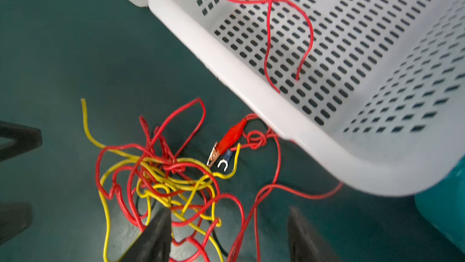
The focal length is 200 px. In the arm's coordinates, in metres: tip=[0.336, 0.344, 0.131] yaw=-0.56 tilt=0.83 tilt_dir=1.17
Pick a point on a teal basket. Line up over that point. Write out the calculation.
Teal basket: pixel (459, 204)
Spot straight below the gripper: (243, 200)
Gap right in the picture ≈ 0.151 m
Gap up in the picture ≈ 0.000 m
Picture right, in the arm's axes = (cos(yaw), sin(yaw)) = (cos(-0.56), sin(-0.56)) = (0.847, -0.531)
Picture up, in the arm's axes = (-sin(yaw), cos(yaw)) = (0.531, 0.847)
Move = gap right * picture right + gap up * picture up = 0.151 * (0.847, -0.531) + 0.000 * (0.531, 0.847) = (0.128, -0.080) m
Target = tip + move = (0.336, 0.344) + (0.128, -0.080) = (0.464, 0.264) m
Length of the move = sqrt(0.128^2 + (-0.080)^2) = 0.151 m
Lined up already (within 0.02 m)? 0.151 >= 0.02, so no
